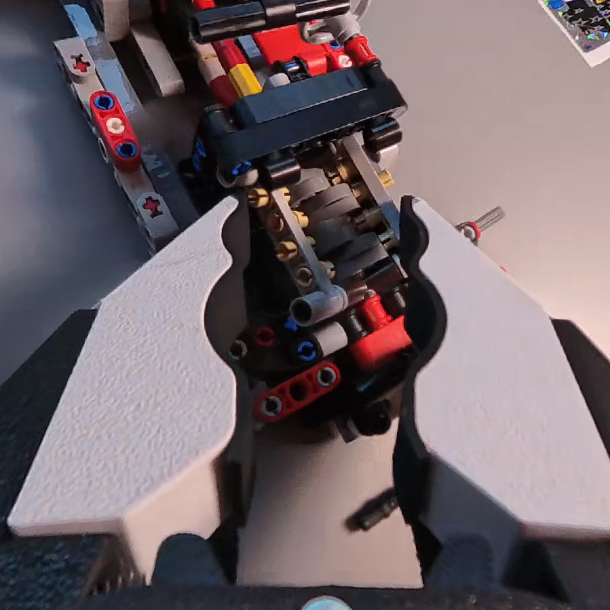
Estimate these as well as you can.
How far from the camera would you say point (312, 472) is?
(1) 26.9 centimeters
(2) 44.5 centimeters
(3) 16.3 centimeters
(3)
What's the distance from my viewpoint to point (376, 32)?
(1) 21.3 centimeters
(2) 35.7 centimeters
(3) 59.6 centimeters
(1)
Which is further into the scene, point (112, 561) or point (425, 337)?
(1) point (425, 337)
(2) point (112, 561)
(1)
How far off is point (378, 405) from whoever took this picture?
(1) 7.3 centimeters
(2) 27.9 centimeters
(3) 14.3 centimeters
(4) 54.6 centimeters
(3)
